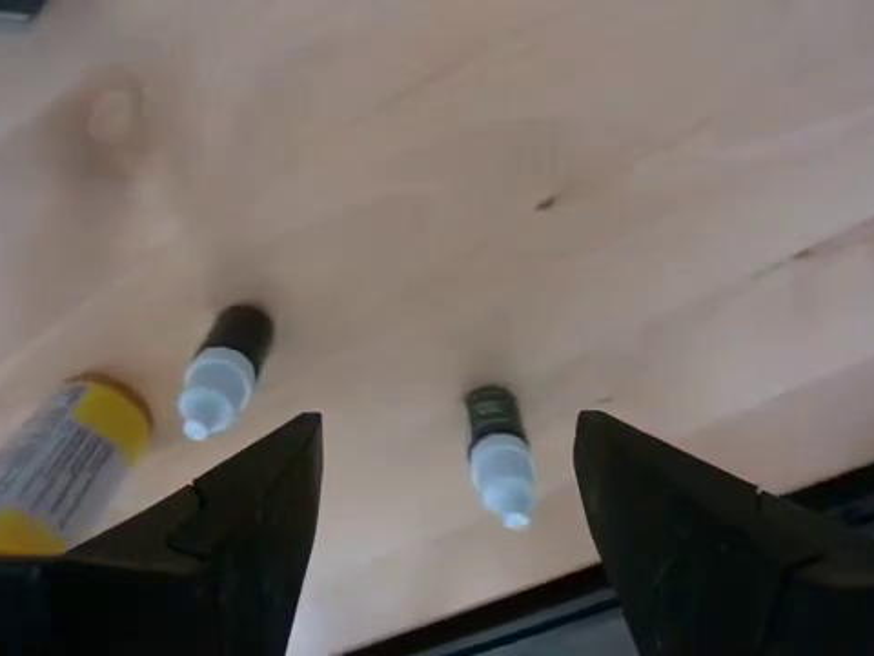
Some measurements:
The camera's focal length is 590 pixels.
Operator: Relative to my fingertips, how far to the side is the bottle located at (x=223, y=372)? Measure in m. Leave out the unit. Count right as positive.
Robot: -0.050
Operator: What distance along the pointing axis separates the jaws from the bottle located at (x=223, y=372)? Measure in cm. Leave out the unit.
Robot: 4.3
